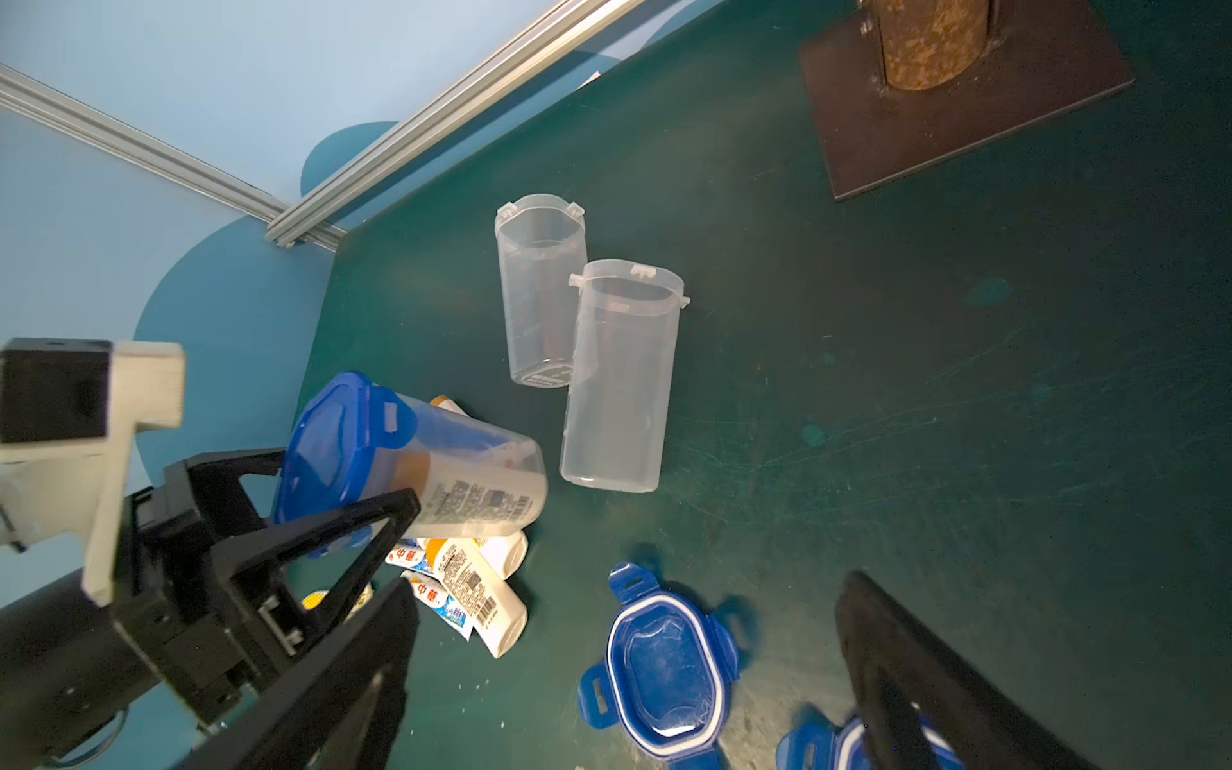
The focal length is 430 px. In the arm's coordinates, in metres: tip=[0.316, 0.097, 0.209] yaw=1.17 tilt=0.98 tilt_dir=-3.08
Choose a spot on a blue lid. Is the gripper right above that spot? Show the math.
Blue lid: pixel (656, 688)
Going straight down, the gripper lands at: (810, 569)
Gap right in the image ≈ -0.102 m
Gap up in the image ≈ -0.068 m
Image right, in the arm's axes = (cos(yaw), sin(yaw)) = (cos(1.17), sin(1.17)) = (0.390, 0.921)
Image up, in the arm's axes = (-sin(yaw), cos(yaw)) = (-0.921, 0.390)
Move = gap right × image right + gap up × image up = -0.102 × (0.390, 0.921) + (-0.068) × (-0.921, 0.390) = (0.023, -0.120) m
Target = tip + move = (0.316, 0.097) + (0.023, -0.120) = (0.339, -0.023) m
Distance to move = √(0.023² + (-0.120)²) = 0.122 m
Lined up (within 0.02 m)? 0.122 ≥ 0.02, so no
